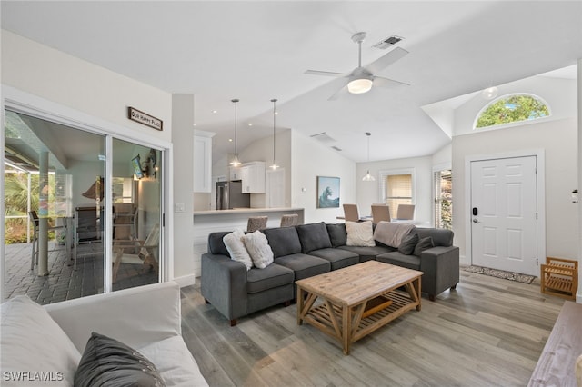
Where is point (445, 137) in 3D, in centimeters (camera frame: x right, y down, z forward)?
(342, -124, 579)

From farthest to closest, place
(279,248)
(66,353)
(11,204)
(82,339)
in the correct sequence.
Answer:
(279,248), (11,204), (82,339), (66,353)

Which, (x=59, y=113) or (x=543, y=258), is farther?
(x=543, y=258)

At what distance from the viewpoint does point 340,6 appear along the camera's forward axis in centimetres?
225

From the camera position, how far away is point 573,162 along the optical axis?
12.5 ft

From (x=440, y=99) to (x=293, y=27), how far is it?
325 centimetres

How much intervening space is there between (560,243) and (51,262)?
6406 mm

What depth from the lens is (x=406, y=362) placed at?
205 cm

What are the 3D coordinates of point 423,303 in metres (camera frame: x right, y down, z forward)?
(1.60, 1.33, 3.15)

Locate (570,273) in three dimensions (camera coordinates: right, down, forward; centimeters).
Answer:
(365, 105, 340)

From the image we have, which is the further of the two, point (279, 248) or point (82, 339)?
point (279, 248)

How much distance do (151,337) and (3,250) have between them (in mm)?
1370

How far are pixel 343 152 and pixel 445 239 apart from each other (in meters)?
4.45

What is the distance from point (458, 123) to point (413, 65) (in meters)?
2.14

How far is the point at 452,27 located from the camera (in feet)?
9.02

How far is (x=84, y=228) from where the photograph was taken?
2.66 metres

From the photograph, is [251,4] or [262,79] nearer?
[251,4]

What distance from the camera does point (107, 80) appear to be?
2.78 meters

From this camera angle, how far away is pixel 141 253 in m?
3.46

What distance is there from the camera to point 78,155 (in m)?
2.62

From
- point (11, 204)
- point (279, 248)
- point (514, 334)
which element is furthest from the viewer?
point (279, 248)

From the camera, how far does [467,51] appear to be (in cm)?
314

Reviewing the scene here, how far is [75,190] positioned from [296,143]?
4.94 meters
